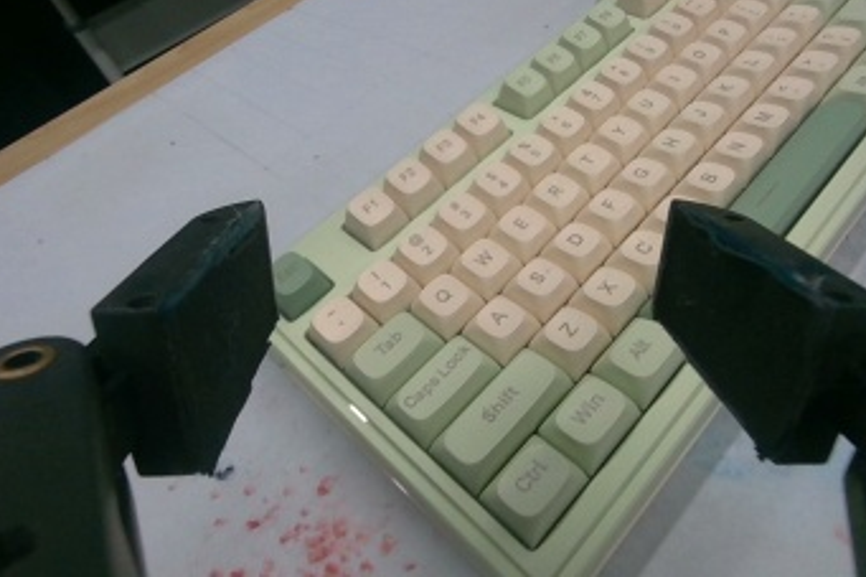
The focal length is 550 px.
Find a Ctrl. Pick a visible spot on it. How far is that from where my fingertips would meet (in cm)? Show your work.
Where the fingertips would meet: at (461, 248), depth ≈ 10.8 cm
Ctrl: at (529, 496), depth ≈ 13.4 cm
Ahead = object depth - fingertip depth = 13.4 - 10.8 = 2.6 cm
Right of the fingertips ≈ 1.8 cm
Down from the fingertips ≈ 5.9 cm
Total distance = √(ahead² + right² + down²) = √(2.6² + 1.8² + 5.9²) = 6.7 cm
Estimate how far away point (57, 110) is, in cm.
145.9
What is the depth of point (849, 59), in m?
0.212
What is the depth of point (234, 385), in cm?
8.9
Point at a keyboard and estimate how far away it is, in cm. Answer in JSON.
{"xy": [740, 87], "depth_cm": 20.8}
